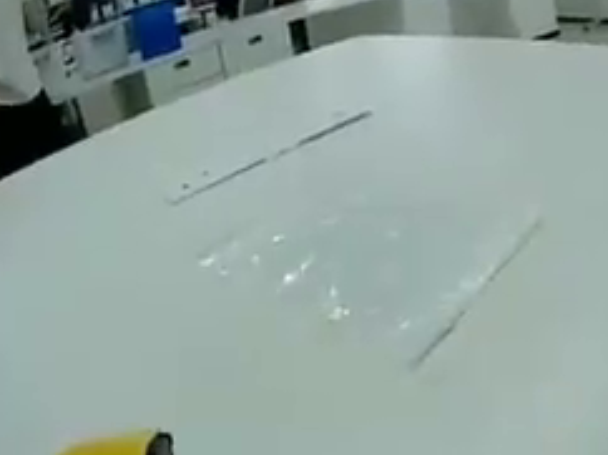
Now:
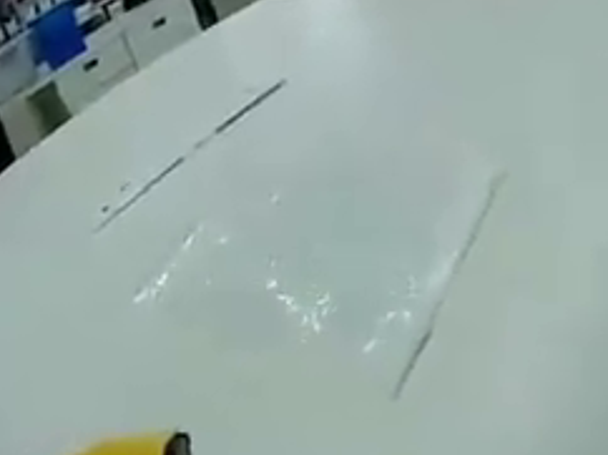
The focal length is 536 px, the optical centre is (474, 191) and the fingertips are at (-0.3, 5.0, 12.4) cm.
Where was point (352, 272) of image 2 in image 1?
[392, 280]
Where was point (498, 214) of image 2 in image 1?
[530, 253]
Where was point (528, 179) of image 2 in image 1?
[564, 230]
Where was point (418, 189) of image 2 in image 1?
[465, 222]
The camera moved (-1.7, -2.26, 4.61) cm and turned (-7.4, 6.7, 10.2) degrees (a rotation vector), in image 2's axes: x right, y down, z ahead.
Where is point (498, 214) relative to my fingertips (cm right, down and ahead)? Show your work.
In image 1: (530, 253)
Lens distortion: small
Without the rotation = (530, 253) rotated by (7.4, -6.7, -10.2) degrees = (471, 178)
Parallax in y = 178 - 214 = -36 px
Pixels from centre = 178 - 191 = -13 px
Depth = (focal length * move down - pixels from centre * move ahead) / parallax = (536 * (-2.26) - (-13) * 4.61) / (-36) = (-1211.36 - (-59.93)) / (-36) = -1151.43 / (-36) = 32.0 cm
Right of the camera = (x - centre x) * depth / focal length = (498 - 474) * 32.0 / 536 = 1.4 cm
Down from the camera = (y - centre y) * depth / focal length = (214 - 191) * 32.0 / 536 = 1.4 cm
Offset = (right, down, depth) - fingertips = (1.4, 1.4, 32.0) - (-0.3, 5.0, 12.4) = (1.7, -3.6, 19.6) cm
Is that point where the fingertips would close? no
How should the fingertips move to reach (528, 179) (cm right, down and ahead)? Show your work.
In image 1: (564, 230)
Lens distortion: small
Without the rotation = (564, 230) rotated by (7.4, -6.7, -10.2) degrees = (500, 150)
Parallax in y = 150 - 179 = -29 px
Pixels from centre = 150 - 191 = -41 px
Depth = (focal length * move down - pixels from centre * move ahead) / parallax = (536 * (-2.26) - (-41) * 4.61) / (-29) = (-1211.36 - (-189.01)) / (-29) = -1022.35 / (-29) = 35.3 cm
Right of the camera = (x - centre x) * depth / focal length = (528 - 474) * 35.3 / 536 = 3.6 cm
Down from the camera = (y - centre y) * depth / focal length = (179 - 191) * 35.3 / 536 = -0.8 cm
Offset = (right, down, depth) - fingertips = (3.6, -0.8, 35.3) - (-0.3, 5.0, 12.4) = (3.9, -5.8, 22.9) cm
Is that point where the fingertips would close? no
